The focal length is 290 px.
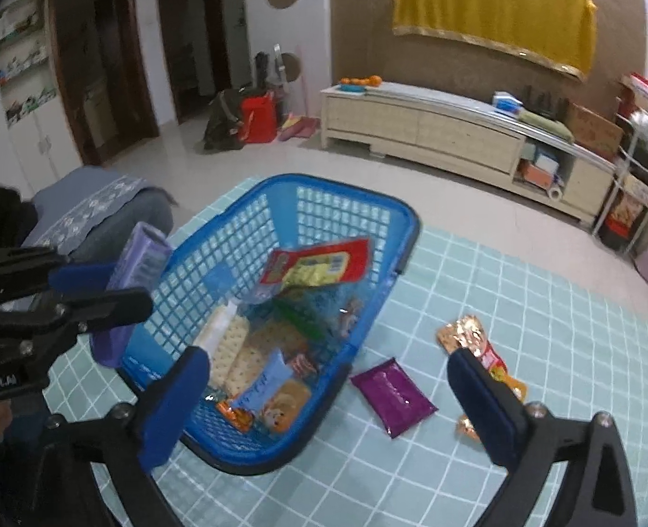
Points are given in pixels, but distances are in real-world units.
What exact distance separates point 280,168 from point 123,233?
1065mm

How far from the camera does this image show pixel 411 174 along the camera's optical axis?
140.4 centimetres

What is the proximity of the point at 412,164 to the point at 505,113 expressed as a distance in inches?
23.79

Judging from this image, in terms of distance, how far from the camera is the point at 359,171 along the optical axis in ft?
4.722

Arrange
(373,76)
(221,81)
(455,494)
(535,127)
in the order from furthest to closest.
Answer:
1. (221,81)
2. (373,76)
3. (535,127)
4. (455,494)

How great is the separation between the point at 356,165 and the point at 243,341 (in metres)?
1.366

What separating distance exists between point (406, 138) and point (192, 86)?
9.960 feet

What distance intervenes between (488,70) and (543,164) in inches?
23.78

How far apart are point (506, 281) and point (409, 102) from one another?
121.4 cm

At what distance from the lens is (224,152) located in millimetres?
1747

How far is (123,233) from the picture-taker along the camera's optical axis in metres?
0.578

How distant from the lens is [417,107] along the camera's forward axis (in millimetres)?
1223

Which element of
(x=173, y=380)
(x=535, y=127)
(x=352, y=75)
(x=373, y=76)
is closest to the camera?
(x=173, y=380)

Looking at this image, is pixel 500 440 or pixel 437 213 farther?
pixel 437 213

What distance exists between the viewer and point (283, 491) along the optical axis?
7.77 inches

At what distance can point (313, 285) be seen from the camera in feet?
0.931

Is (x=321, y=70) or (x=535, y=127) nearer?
(x=535, y=127)

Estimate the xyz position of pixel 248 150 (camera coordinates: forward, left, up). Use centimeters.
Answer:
(172.9, 49.4, 73.9)

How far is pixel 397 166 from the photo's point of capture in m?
1.467

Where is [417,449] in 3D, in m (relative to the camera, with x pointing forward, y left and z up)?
(0.220, -0.087, -0.175)

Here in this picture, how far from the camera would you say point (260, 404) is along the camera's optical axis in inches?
9.19

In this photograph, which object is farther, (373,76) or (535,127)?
(373,76)

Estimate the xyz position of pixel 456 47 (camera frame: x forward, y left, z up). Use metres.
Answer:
(1.127, -0.724, 1.199)
